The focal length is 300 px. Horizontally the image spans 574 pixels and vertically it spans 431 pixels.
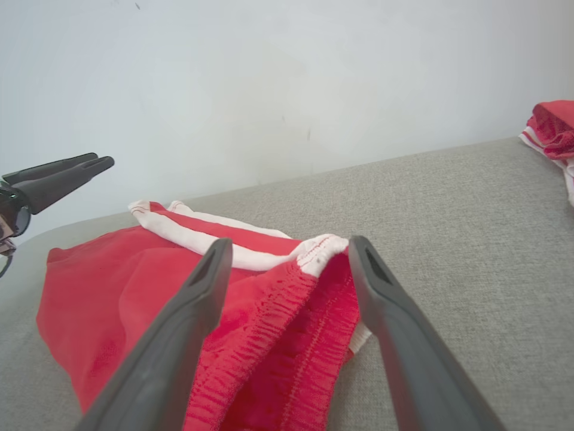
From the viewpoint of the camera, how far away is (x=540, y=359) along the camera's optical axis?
0.118m

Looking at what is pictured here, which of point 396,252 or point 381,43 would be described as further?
point 381,43

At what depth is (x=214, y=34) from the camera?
1.484 ft

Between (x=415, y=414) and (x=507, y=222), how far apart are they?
0.186m

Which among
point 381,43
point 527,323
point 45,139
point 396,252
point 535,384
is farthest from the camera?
point 45,139

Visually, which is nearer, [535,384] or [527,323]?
[535,384]

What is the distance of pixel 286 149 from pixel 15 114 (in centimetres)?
54.0

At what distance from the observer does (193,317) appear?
2.93 inches

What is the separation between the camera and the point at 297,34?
1.403 feet

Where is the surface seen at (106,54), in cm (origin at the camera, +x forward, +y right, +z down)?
(50.1, -29.1, -26.0)

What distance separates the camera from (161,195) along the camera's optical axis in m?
0.638

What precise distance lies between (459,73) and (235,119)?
344 mm

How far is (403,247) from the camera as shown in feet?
0.657

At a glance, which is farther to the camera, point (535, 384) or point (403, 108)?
point (403, 108)

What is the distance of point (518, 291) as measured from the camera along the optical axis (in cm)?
14.7

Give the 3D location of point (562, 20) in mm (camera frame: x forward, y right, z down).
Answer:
(347, 339, -241)

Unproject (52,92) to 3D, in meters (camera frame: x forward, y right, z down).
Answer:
(0.556, -0.423, -0.222)

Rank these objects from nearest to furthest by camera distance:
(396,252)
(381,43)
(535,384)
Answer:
(535,384) → (396,252) → (381,43)

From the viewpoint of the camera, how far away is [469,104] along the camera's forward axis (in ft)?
1.390

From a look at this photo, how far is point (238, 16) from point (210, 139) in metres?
0.196

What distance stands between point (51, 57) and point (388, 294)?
26.78 inches

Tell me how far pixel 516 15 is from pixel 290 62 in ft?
0.967

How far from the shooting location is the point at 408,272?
0.180 m
